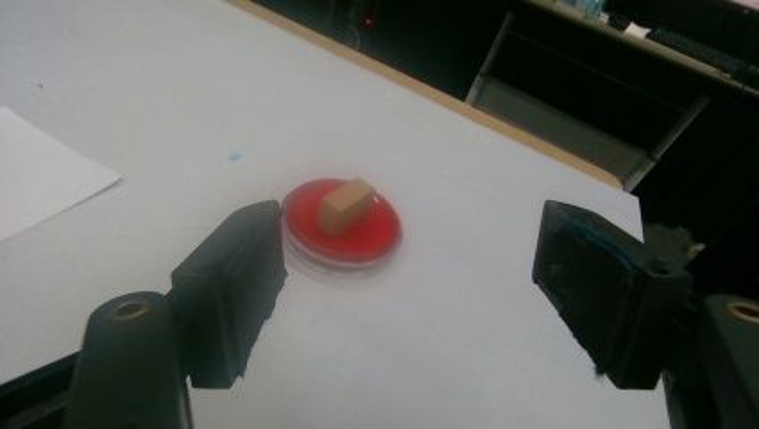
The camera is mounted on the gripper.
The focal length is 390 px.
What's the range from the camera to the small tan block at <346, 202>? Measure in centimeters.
Roughly 22.6cm.

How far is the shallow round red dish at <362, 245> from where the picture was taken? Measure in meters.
I'd say 0.236m.

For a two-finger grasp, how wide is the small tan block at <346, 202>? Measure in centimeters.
2.3cm or so.

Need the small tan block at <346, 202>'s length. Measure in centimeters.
Maybe 3.9cm.

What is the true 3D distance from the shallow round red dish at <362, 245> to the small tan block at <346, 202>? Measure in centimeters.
About 2.9cm apart.

